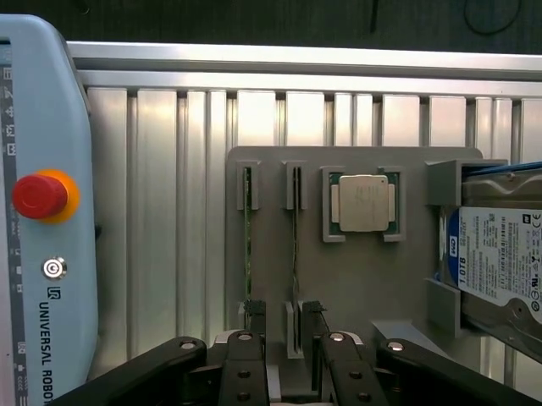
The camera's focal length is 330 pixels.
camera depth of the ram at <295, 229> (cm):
24.5
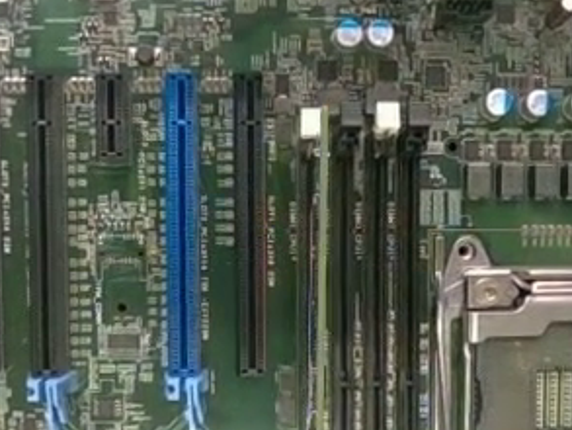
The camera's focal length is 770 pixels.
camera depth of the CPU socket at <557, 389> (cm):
23.7
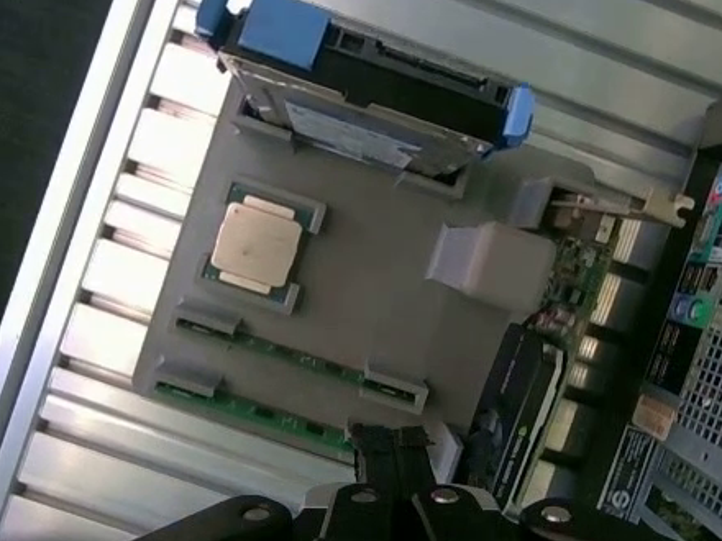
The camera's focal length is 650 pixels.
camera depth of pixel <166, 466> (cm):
38.4
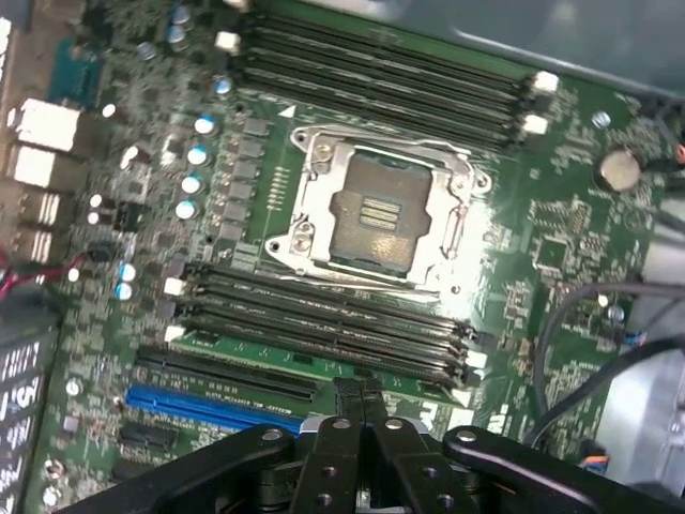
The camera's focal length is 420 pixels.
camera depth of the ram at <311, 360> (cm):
20.6
